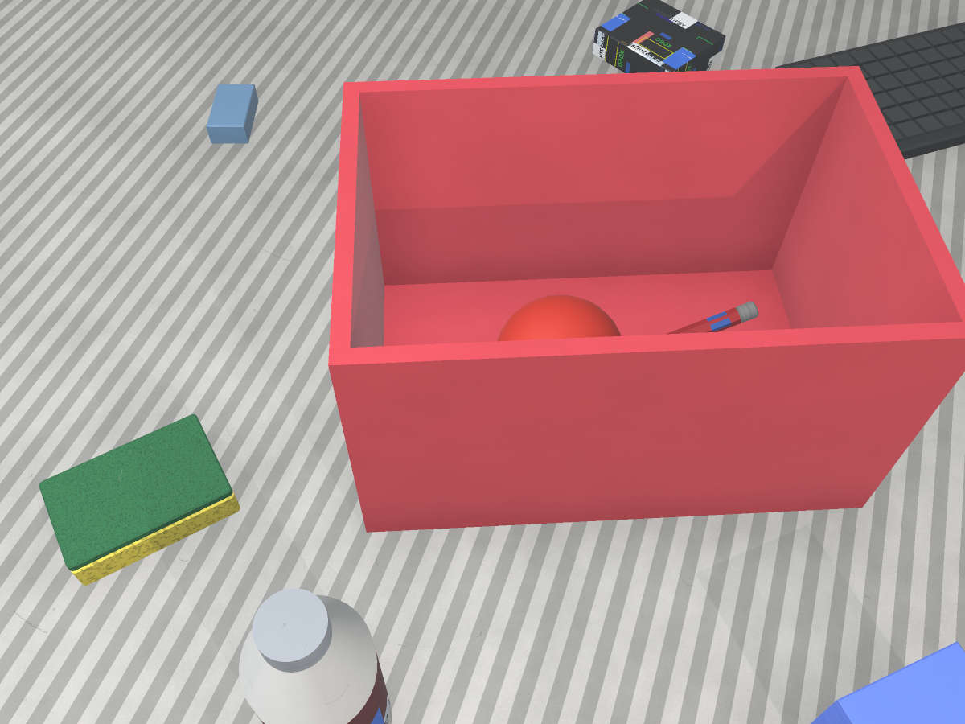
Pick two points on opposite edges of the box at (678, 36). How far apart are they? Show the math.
Physical span ~ 11.3 cm
Edge pixels: (594, 36), (725, 36)
Span in the image = 725 - 594 = 131 px
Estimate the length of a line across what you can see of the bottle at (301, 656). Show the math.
Physical span ~ 5.8 cm
Edge pixels: (240, 656), (376, 656)
Span in the image = 376 - 240 = 136 px
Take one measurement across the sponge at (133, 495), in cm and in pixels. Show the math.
Physical span ~ 6.7 cm
Edge pixels: (112, 449), (159, 550)
Span in the image = sqrt((159 - 112)**2 + (550 - 449)**2) = 111 px
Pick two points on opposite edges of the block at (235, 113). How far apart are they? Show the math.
Physical span ~ 3.4 cm
Edge pixels: (212, 108), (253, 118)
Span in the image = sqrt((253 - 212)**2 + (118 - 108)**2) = 42 px
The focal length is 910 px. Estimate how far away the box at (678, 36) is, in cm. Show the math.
Distance = focal length * physical span / span in the image = 910 * 11.3 / 131 = 78.5 cm
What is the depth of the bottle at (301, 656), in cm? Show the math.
Distance = focal length * physical span / span in the image = 910 * 5.8 / 136 = 38.8 cm
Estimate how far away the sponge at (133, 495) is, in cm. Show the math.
Distance = focal length * physical span / span in the image = 910 * 6.7 / 111 = 54.9 cm
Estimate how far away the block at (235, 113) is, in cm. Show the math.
Distance = focal length * physical span / span in the image = 910 * 3.4 / 42 = 73.7 cm
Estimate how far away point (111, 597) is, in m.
0.514
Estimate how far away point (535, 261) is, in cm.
63.7
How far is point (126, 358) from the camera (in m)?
0.613
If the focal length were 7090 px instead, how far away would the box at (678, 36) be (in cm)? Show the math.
Distance = focal length * physical span / span in the image = 7090 * 11.3 / 131 = 611.6 cm
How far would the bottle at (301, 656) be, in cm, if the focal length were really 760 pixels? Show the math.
Distance = focal length * physical span / span in the image = 760 * 5.8 / 136 = 32.4 cm
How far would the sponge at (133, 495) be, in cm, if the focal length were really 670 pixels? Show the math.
Distance = focal length * physical span / span in the image = 670 * 6.7 / 111 = 40.4 cm
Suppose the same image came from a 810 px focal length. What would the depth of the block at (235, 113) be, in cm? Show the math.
Distance = focal length * physical span / span in the image = 810 * 3.4 / 42 = 65.6 cm
